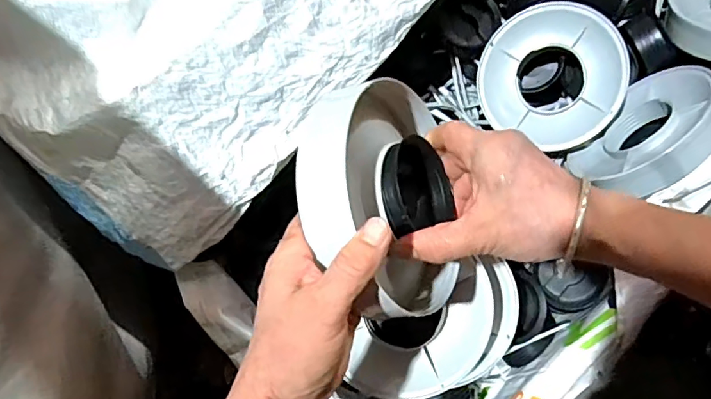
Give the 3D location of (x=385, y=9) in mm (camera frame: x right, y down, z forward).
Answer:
(29, -170, 468)

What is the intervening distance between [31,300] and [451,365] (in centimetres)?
36.9

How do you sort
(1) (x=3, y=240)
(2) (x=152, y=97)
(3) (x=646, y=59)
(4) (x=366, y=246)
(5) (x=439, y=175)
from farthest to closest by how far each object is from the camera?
(3) (x=646, y=59) > (1) (x=3, y=240) > (2) (x=152, y=97) > (5) (x=439, y=175) > (4) (x=366, y=246)

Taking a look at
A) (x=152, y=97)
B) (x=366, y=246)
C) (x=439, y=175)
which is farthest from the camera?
(x=152, y=97)

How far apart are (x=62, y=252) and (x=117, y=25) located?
221 mm

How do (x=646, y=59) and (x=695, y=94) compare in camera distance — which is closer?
(x=695, y=94)

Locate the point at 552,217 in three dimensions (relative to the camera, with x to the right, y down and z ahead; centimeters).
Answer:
(11.1, 1.0, 27.6)

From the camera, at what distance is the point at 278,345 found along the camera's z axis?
0.26 meters

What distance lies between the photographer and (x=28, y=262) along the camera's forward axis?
0.48 metres

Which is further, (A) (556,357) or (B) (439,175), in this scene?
(A) (556,357)

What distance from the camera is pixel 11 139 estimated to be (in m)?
0.43

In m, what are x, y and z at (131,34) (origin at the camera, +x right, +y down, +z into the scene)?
(-0.177, -0.132, 0.445)

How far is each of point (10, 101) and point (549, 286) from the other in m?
0.52

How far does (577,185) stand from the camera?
284 millimetres

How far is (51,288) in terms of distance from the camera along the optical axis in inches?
19.55

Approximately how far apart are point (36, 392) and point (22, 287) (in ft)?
0.30

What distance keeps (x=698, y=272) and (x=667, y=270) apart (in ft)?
0.05

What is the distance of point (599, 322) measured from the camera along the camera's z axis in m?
0.47

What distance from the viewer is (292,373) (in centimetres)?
25.3

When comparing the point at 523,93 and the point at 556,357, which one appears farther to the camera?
the point at 523,93

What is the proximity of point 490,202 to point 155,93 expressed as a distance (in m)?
0.28

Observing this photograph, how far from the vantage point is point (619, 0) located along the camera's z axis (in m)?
0.56

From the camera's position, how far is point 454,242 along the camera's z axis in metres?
0.29
